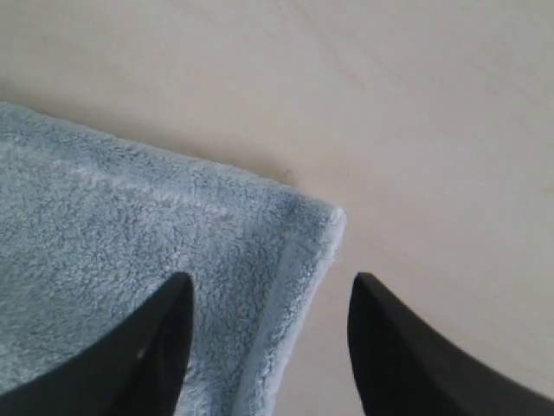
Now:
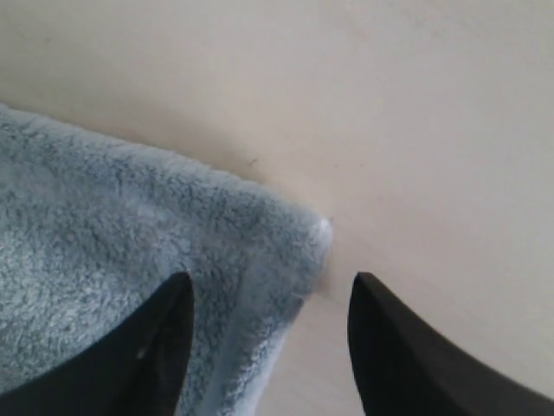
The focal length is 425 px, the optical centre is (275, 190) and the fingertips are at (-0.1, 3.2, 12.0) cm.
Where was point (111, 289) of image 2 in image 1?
[183, 266]
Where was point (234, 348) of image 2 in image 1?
[276, 304]
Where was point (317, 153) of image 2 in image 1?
[333, 165]
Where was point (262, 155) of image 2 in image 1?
[294, 168]
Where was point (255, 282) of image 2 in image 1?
[291, 256]
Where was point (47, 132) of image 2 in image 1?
[146, 152]
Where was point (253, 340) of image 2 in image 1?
[291, 296]
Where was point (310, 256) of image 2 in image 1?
[331, 233]
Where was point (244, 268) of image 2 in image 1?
[282, 248]
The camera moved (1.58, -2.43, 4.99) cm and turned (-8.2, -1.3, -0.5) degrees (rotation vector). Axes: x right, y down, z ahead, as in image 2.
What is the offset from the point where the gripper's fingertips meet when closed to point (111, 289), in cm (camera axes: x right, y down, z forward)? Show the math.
In image 1: (183, 266)
Lens distortion: small
With the camera's turn undone = (183, 266) rotated by (8.2, 1.3, 0.5) degrees = (194, 203)
Shift in y = 203 - 289 = -86 px
Pixels from centre = 203 - 190 = 13 px
Depth = (focal length * move down - pixels from centre * move ahead) / shift = (425 * (-2.43) - 13 * 4.99) / (-86) = (-1032.75 - 64.87) / (-86) = -1097.62 / (-86) = 12.8 cm
Right of the camera = (x - centre x) * depth / focal length = (111 - 275) * 12.8 / 425 = -4.9 cm
Down from the camera = (y - centre y) * depth / focal length = (289 - 190) * 12.8 / 425 = 3.0 cm
From the fingertips = (right, down, depth) - fingertips = (-4.9, 3.0, 12.8) - (-0.1, 3.2, 12.0) = (-4.8, -0.2, 0.8) cm
Would the fingertips close on that exact spot? maybe
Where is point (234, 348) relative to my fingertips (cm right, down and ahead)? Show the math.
In image 1: (276, 304)
Lens distortion: small
With the camera's turn undone = (276, 304) rotated by (8.2, 1.3, 0.5) degrees = (285, 241)
Shift in y = 241 - 348 = -107 px
Pixels from centre = 241 - 190 = 51 px
Depth = (focal length * move down - pixels from centre * move ahead) / shift = (425 * (-2.43) - 51 * 4.99) / (-107) = (-1032.75 - 254.49) / (-107) = -1287.24 / (-107) = 12.0 cm
Right of the camera = (x - centre x) * depth / focal length = (234 - 275) * 12.0 / 425 = -1.2 cm
Down from the camera = (y - centre y) * depth / focal length = (348 - 190) * 12.0 / 425 = 4.5 cm
From the fingertips = (right, down, depth) - fingertips = (-1.2, 4.5, 12.0) - (-0.1, 3.2, 12.0) = (-1.1, 1.3, 0.0) cm
Would the fingertips close on that exact spot? maybe
